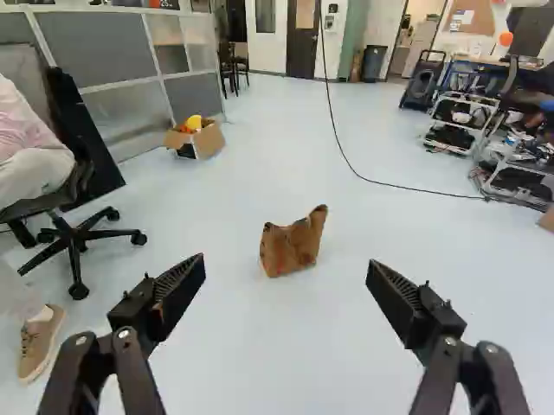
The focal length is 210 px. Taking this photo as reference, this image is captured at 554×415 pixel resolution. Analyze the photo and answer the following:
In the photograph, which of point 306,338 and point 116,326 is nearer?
point 116,326

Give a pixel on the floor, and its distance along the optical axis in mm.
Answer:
(260, 354), 839 mm

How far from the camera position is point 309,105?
406.9 cm

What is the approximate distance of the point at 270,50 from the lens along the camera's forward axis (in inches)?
279.76

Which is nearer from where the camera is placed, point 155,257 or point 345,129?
point 155,257

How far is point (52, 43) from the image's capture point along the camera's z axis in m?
1.336

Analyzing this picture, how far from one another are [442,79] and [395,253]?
12.931ft

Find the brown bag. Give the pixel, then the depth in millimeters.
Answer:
(293, 243), 1058 millimeters

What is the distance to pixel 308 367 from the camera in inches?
31.74

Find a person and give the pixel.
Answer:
[30,164]

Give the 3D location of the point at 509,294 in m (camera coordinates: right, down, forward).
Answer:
(1.191, 0.419, 1.053)

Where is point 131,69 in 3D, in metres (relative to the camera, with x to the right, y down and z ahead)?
(-1.362, -1.302, 1.821)

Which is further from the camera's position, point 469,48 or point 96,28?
point 469,48

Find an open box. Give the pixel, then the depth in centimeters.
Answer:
[208,140], 212.1 centimeters

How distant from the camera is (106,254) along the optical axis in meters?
1.232

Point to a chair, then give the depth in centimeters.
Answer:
(84, 232), 115.0 centimeters

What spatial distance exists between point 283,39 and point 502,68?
617.7cm

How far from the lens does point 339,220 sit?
4.861ft

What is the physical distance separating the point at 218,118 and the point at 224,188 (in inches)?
68.38

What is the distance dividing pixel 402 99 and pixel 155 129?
13.781ft

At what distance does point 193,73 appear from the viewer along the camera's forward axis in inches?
92.33

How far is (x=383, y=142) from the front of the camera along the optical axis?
8.747 ft
